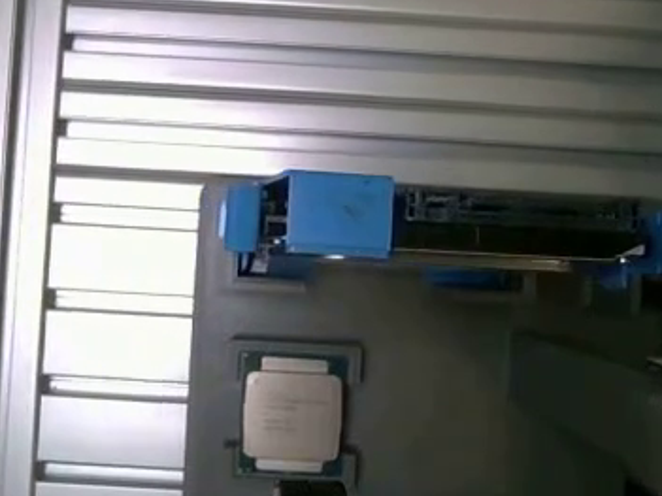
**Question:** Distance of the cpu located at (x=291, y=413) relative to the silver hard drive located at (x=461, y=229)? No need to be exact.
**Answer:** 154 mm

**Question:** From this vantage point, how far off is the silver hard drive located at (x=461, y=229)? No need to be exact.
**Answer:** 186 mm

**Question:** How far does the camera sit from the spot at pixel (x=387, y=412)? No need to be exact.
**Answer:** 328 mm

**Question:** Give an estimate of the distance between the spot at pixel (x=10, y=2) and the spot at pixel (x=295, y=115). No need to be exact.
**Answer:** 138 mm

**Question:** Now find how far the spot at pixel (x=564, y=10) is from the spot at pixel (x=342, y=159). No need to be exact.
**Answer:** 122 mm

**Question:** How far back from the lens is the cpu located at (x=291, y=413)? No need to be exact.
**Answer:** 312 mm

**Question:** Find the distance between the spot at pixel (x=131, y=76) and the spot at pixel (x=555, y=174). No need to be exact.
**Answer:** 197 mm

